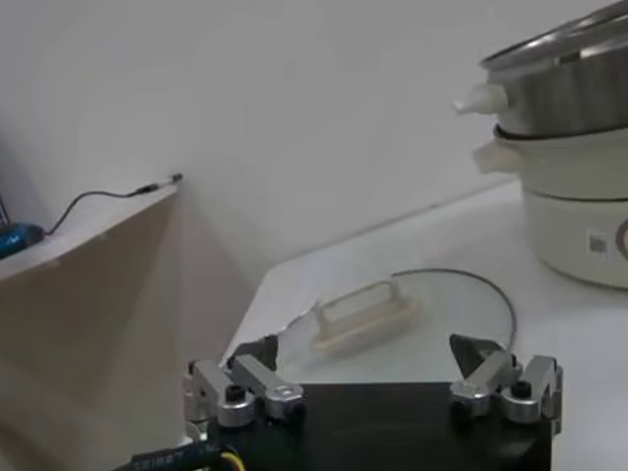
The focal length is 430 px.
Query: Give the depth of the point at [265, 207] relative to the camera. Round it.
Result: Roughly 79 centimeters
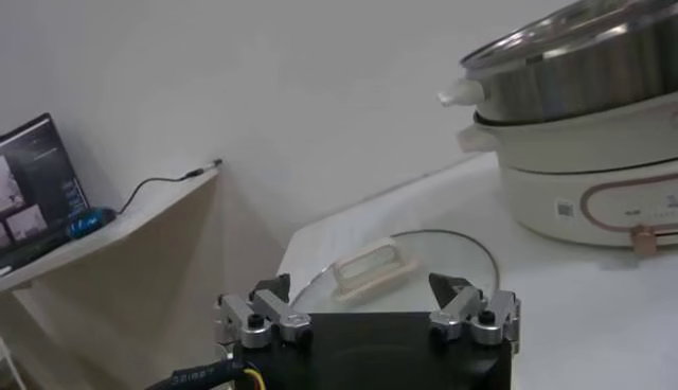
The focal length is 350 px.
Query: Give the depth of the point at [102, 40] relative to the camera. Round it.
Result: Roughly 71 centimeters
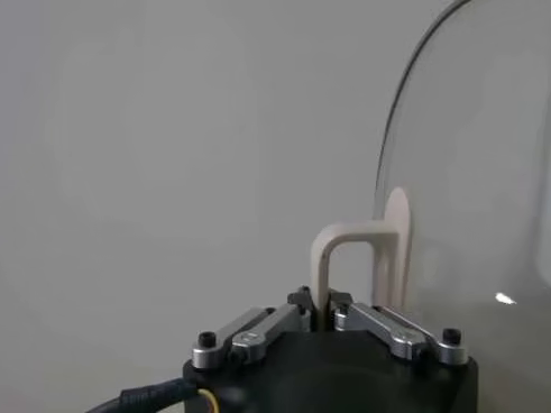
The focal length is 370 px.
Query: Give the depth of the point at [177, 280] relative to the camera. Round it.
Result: Roughly 72 centimeters
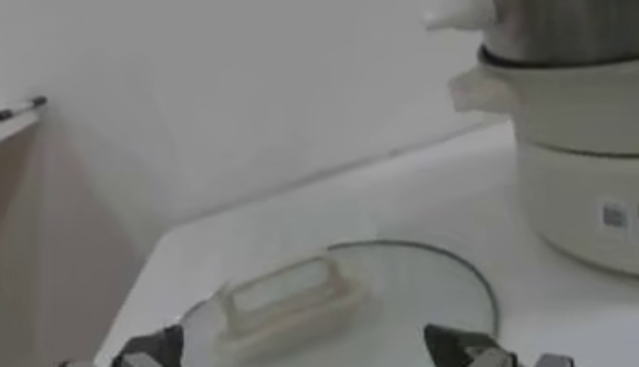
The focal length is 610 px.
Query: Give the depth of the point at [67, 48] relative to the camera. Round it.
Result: Roughly 73 centimeters
